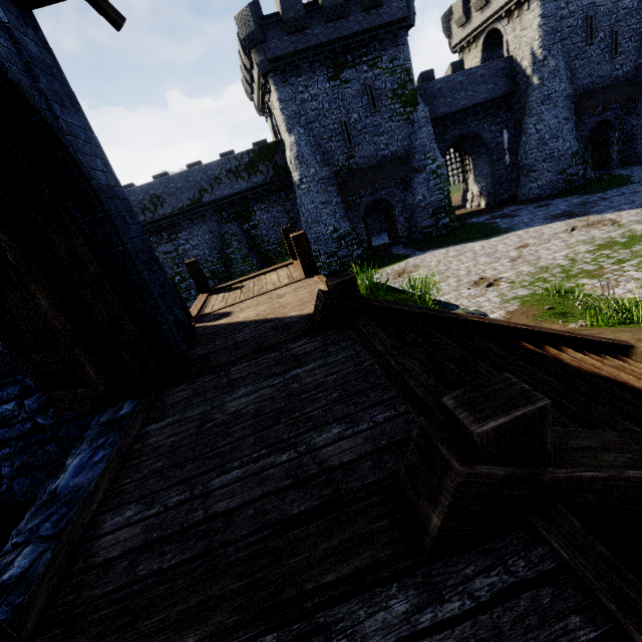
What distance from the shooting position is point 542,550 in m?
1.40

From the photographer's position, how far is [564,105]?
24.5 metres

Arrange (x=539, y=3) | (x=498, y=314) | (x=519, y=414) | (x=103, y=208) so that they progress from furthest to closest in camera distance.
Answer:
1. (x=539, y=3)
2. (x=498, y=314)
3. (x=103, y=208)
4. (x=519, y=414)

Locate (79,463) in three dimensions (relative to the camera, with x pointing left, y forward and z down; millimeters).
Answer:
(2419, 3219, 1433)

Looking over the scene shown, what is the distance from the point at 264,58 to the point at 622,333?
23.7 m

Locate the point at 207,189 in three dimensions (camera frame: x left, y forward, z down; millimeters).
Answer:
(8773, 24734, -10164)

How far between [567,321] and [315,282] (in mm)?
7806

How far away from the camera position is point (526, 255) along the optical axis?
15.2 metres

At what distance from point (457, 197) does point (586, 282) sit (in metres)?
34.2

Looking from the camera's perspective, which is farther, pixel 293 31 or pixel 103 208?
pixel 293 31

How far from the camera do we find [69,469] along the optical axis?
319 cm

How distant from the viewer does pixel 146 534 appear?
7.02 ft

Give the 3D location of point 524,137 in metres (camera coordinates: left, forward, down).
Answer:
(-17.02, 26.89, -15.34)

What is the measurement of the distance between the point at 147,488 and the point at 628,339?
787 centimetres

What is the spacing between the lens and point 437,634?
1259 mm

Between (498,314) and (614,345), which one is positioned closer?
(614,345)

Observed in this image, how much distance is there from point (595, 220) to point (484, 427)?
21051 millimetres

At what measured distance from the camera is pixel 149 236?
83.6ft

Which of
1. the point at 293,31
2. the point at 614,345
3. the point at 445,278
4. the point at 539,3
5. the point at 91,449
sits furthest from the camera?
the point at 539,3

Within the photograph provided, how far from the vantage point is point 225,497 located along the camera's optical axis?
2219mm

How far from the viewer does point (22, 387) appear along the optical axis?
185 inches

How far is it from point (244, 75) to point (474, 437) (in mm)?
33174

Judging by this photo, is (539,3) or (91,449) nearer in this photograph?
(91,449)
